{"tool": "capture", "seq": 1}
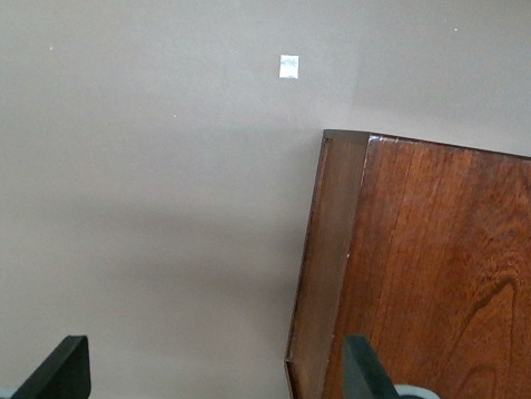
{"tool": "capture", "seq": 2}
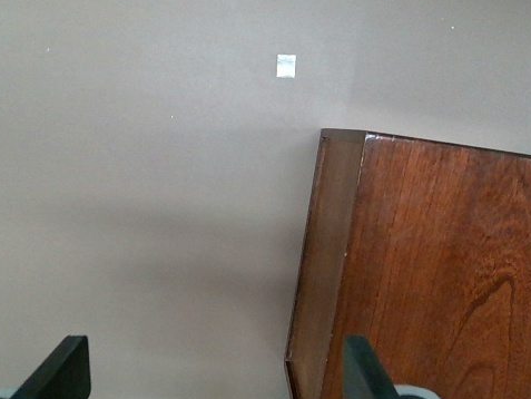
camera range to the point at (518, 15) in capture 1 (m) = 0.582
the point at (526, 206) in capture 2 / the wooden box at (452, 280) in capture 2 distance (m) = 0.094
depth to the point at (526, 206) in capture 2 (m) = 0.405
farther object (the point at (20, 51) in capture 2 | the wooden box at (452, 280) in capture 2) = point at (20, 51) in capture 2
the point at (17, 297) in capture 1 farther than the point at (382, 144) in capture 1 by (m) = 0.216
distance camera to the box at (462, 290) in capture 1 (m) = 0.414
